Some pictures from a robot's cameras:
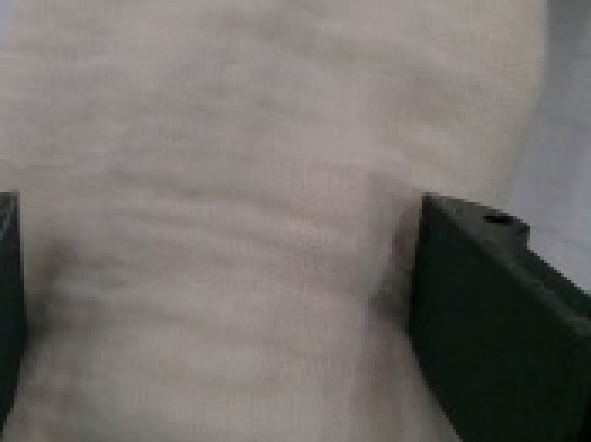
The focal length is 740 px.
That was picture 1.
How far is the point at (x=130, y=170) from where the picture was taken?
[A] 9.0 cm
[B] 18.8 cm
[A]
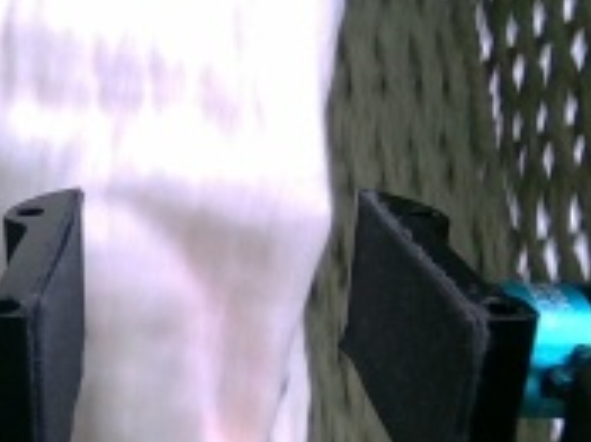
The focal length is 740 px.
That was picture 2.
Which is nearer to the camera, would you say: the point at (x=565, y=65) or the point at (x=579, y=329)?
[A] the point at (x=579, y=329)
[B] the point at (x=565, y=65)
[A]
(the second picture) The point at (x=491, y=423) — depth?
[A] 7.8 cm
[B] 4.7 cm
[A]
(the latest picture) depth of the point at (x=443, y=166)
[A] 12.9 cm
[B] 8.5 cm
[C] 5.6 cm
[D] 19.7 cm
[D]
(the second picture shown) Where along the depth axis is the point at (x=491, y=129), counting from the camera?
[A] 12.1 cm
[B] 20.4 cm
[B]
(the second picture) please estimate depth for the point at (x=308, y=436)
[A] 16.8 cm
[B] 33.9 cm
[A]
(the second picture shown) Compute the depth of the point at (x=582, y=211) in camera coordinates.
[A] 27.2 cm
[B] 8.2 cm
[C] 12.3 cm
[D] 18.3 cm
[D]
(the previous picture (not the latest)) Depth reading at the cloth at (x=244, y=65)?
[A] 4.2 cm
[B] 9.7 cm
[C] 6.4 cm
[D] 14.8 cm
[B]
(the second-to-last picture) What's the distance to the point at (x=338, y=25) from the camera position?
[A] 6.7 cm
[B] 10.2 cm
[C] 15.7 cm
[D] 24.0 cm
[B]
